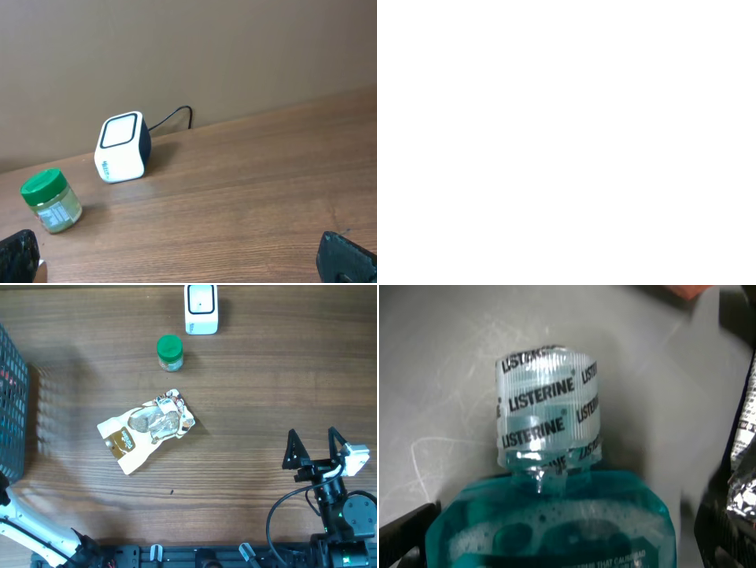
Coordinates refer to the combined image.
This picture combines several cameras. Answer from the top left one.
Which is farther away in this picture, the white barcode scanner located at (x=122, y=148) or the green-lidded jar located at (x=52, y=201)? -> The white barcode scanner
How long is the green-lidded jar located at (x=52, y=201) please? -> 9.6 centimetres
